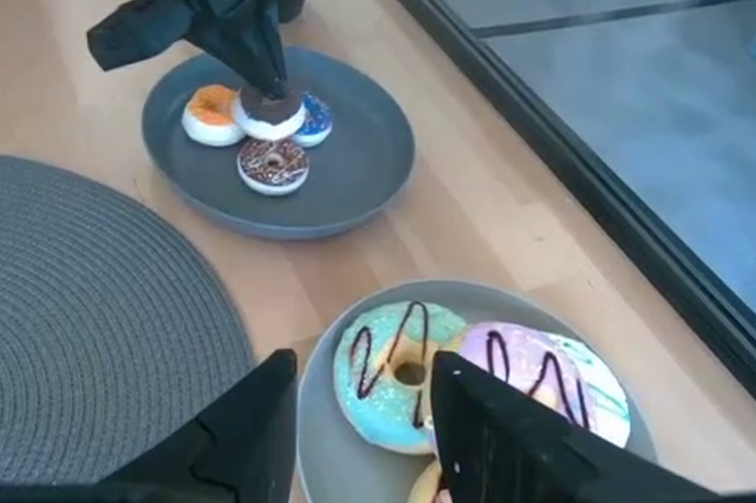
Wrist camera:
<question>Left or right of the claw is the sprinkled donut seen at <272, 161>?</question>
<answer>Left, as far as I can tell.</answer>
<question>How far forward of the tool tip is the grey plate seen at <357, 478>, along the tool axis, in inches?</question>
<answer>Still 5.0 inches.</answer>
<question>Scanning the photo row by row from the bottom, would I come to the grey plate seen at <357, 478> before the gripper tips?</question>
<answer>Yes.</answer>
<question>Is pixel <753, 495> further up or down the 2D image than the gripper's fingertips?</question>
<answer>In the 2D image, pixel <753, 495> appears further down.</answer>
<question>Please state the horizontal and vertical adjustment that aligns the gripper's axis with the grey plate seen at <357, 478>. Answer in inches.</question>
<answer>It's 0.3 inches right and 5.0 inches down.</answer>
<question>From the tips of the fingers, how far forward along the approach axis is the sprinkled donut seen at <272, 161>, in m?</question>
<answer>0.280 meters forward.</answer>
